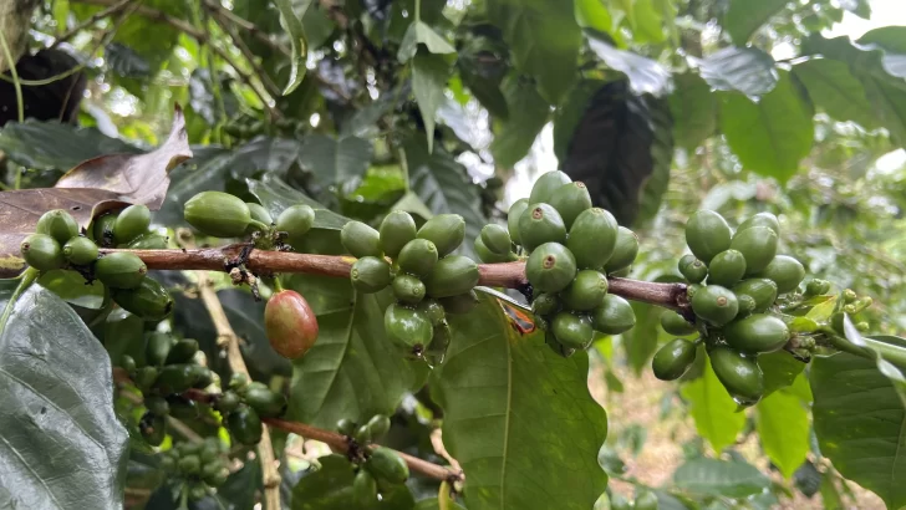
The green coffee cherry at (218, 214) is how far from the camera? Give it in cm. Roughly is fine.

18 cm

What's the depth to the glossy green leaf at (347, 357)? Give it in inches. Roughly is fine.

10 in

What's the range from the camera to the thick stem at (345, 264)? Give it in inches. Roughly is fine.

7 in

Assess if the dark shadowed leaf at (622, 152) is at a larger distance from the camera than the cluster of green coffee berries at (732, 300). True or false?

true

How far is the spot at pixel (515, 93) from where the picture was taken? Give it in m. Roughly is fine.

0.41 m

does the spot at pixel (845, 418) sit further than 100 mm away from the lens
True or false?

true

